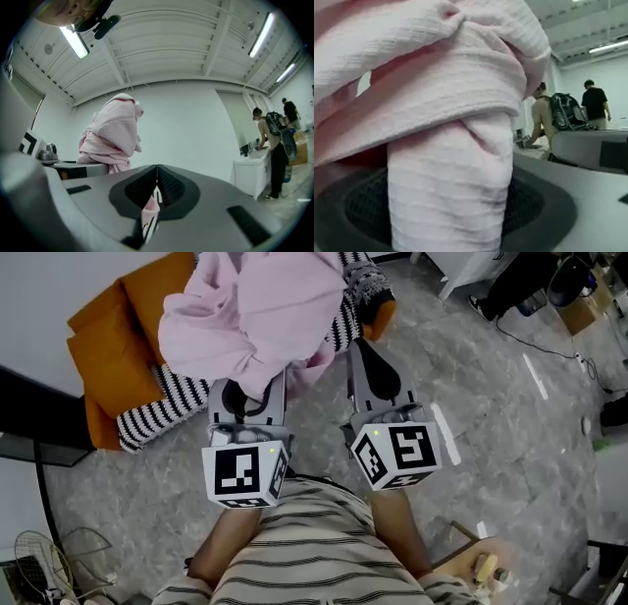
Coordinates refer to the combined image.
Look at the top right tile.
- closer: the point at column 444, row 190 or the point at column 591, row 74: The point at column 444, row 190.
- the cloth at column 449, row 151 z distance from camera: 72 millimeters.
- camera-to-point at column 440, row 116 distance: 70 millimeters.
- the point at column 586, row 33 camera range: 3262 millimeters.
